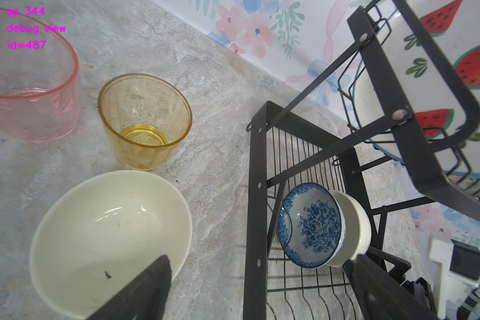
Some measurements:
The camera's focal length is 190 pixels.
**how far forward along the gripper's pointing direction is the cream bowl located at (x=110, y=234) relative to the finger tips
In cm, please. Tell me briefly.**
9.1 cm in the pointing direction.

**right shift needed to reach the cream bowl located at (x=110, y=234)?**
No.

